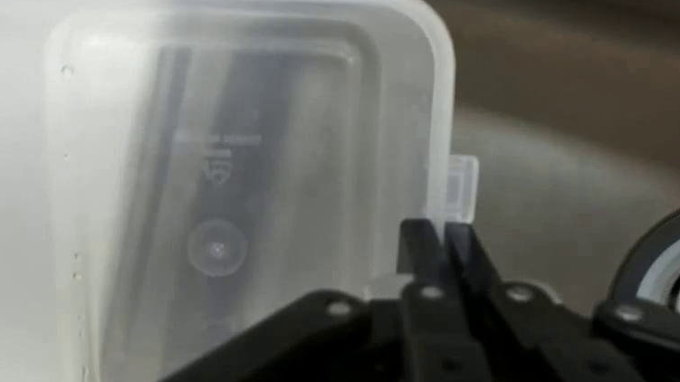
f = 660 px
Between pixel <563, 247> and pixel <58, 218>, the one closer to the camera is pixel <58, 218>.
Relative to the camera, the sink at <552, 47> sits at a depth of 46.6 cm.
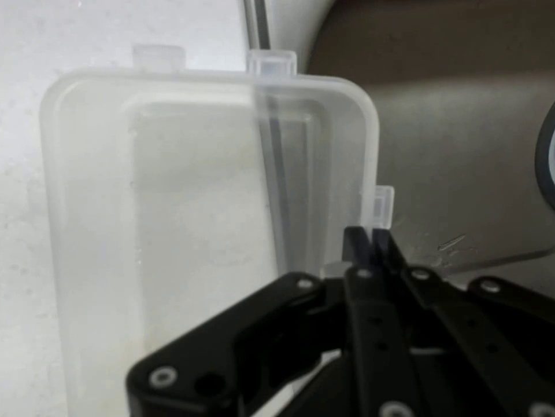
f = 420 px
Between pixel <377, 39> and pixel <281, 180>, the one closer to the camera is pixel <281, 180>.
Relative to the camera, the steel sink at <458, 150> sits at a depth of 45.8 cm.
